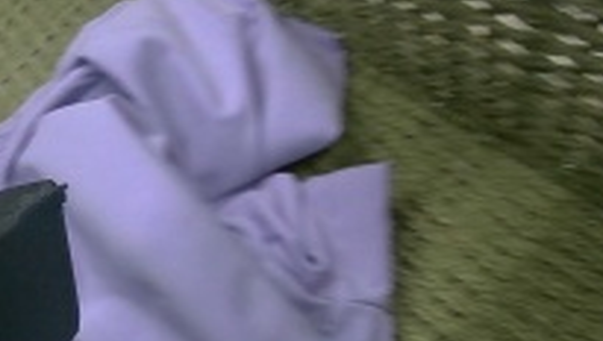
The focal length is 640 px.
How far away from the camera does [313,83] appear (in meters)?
0.231

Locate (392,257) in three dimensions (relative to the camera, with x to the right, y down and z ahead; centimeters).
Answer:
(3.3, 3.2, 22.7)

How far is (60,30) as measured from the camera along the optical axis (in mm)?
319

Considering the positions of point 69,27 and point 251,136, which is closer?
point 251,136

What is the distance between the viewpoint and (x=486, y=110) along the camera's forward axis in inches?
8.96

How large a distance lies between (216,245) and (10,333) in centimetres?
10.8

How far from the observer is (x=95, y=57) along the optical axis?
7.89 inches

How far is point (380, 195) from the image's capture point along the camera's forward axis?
217mm

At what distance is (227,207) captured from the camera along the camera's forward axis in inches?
8.60

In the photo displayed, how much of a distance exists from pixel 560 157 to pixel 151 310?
14.3 centimetres

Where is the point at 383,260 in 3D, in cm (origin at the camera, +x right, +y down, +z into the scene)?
(2.7, 3.0, 20.8)

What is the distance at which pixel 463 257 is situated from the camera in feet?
0.730

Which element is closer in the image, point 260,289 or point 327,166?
point 260,289

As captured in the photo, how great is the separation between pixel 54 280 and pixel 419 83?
18.9 cm

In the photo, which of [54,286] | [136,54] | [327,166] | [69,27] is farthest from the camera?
[69,27]

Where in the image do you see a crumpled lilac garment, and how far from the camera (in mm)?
[207,310], 173 mm

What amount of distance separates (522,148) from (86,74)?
5.85 inches

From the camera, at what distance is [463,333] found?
20.9cm
